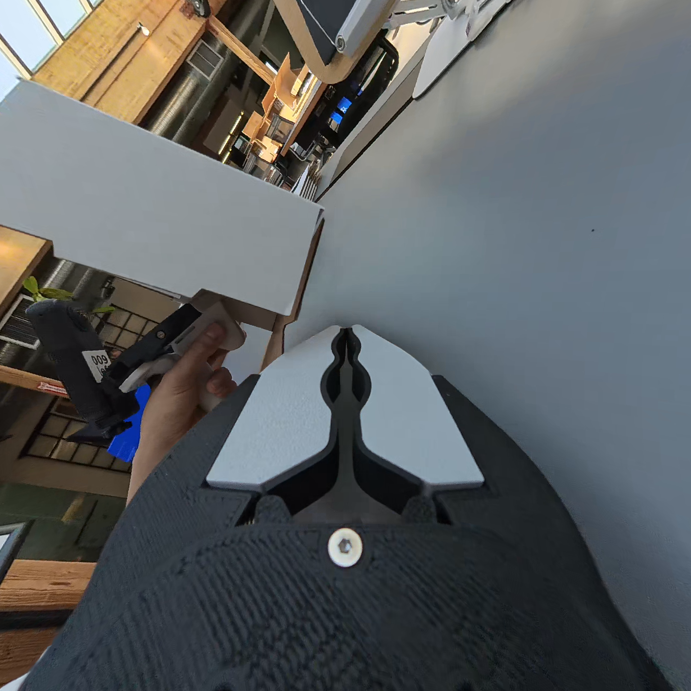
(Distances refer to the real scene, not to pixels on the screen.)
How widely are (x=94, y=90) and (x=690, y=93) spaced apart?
7.128 metres

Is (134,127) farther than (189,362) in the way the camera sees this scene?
No

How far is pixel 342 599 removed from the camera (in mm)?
44

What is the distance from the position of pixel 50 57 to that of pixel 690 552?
7.447 m

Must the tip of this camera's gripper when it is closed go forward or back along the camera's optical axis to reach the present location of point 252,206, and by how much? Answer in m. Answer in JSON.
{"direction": "back", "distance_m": 0.021}

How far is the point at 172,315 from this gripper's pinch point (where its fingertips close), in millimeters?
190

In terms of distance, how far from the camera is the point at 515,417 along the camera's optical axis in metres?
0.113

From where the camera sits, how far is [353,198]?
1.328ft

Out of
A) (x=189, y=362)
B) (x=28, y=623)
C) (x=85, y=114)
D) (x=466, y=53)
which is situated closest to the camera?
(x=85, y=114)

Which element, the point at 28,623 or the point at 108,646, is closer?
the point at 108,646

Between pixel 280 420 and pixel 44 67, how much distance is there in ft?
23.873

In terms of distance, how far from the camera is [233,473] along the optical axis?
0.066 metres

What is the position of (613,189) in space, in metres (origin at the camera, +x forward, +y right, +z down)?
(0.120, 0.111, -0.064)

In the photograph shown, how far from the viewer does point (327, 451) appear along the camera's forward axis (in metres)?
0.071

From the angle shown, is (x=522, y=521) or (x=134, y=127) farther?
(x=134, y=127)

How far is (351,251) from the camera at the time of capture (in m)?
0.327

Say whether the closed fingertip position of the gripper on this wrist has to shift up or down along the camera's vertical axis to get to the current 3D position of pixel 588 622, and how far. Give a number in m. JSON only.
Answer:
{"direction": "down", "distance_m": 0.050}

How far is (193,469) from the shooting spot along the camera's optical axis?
6.7 centimetres

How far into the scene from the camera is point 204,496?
62mm

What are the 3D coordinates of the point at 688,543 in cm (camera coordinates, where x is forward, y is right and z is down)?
(6.9, 8.2, 4.7)

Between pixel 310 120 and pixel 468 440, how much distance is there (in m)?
2.452

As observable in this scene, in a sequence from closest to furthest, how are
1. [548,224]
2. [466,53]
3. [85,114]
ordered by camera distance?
[85,114]
[548,224]
[466,53]

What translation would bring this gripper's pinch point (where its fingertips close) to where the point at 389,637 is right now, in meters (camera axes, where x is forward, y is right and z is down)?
(-0.104, 0.006, 0.048)

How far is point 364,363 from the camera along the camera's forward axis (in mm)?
101

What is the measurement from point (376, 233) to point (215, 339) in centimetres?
18.9

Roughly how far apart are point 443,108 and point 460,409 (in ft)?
1.105

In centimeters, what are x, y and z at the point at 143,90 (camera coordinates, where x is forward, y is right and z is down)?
(487.0, -340.1, -428.9)
